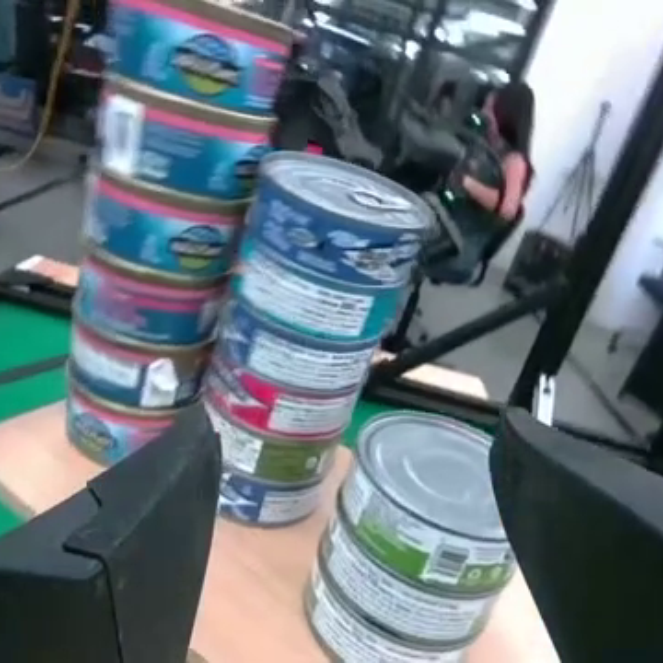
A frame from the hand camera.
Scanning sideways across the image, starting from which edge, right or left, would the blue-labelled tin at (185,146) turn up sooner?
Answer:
left
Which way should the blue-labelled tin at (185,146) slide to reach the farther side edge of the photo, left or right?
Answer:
right
